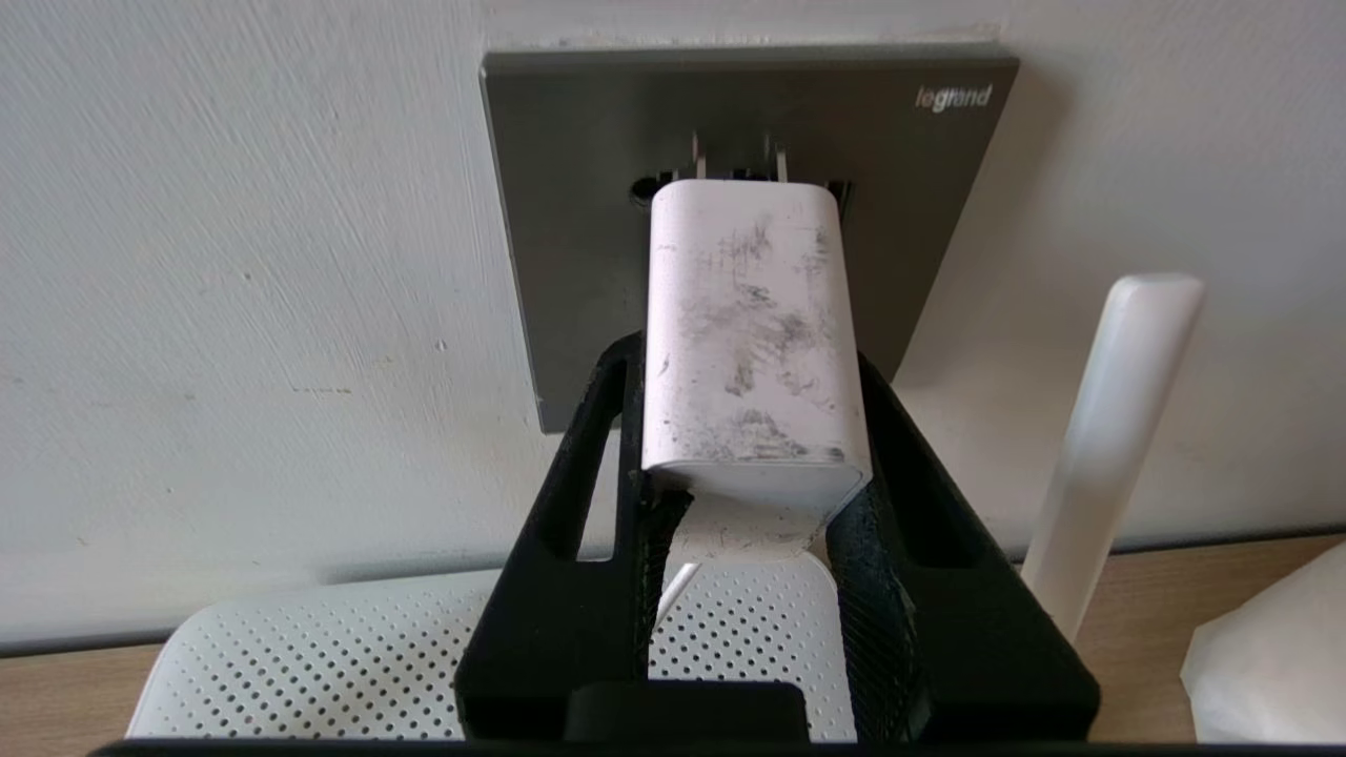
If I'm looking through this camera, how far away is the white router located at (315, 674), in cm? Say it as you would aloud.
Twenty centimetres.
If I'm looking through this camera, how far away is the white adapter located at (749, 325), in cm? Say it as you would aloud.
Ten centimetres.
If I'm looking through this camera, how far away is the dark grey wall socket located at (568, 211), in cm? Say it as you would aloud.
Twelve centimetres.
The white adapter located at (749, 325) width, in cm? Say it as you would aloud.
Three centimetres.
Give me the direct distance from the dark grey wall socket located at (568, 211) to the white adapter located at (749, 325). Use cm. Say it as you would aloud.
Five centimetres.
